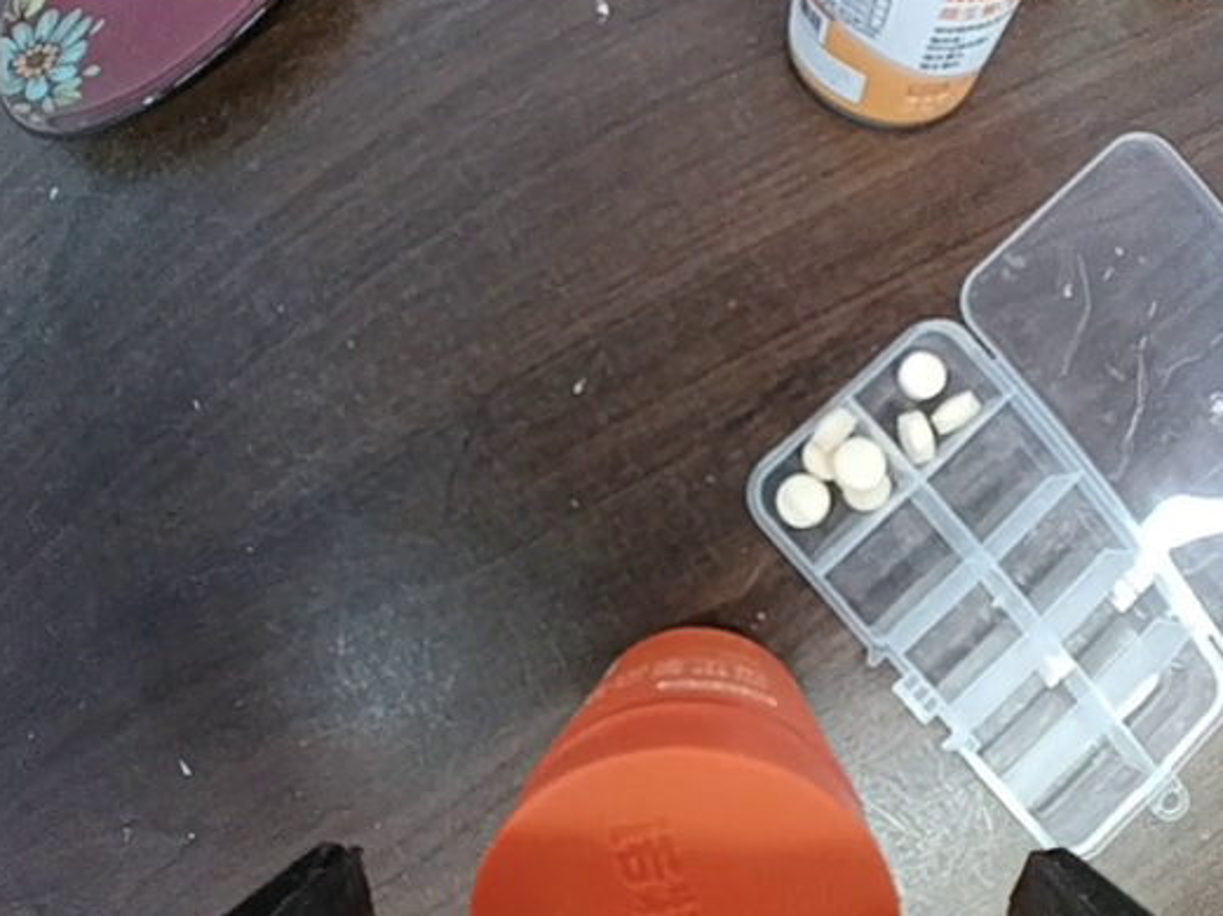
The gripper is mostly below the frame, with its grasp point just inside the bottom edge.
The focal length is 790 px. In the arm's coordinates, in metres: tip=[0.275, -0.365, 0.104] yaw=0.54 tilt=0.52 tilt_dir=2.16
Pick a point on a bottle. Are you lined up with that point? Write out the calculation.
Bottle: pixel (681, 877)
Spot straight below the gripper: (694, 906)
Offset right in the image ≈ 0.000 m
Offset up in the image ≈ 0.009 m
Image right, in the arm's axes = (cos(yaw), sin(yaw)) = (cos(0.54), sin(0.54)) = (0.858, 0.514)
Image up, in the arm's axes = (-sin(yaw), cos(yaw)) = (-0.514, 0.858)
Move = offset right × image right + offset up × image up = 0.000 × (0.858, 0.514) + 0.009 × (-0.514, 0.858) = (-0.005, 0.008) m
Goal = tip + move = (0.275, -0.365) + (-0.005, 0.008) = (0.270, -0.357) m
Length of the move = √((-0.005)² + 0.008²) = 0.009 m
Lined up (within 0.02 m)? 0.009 < 0.02, so yes
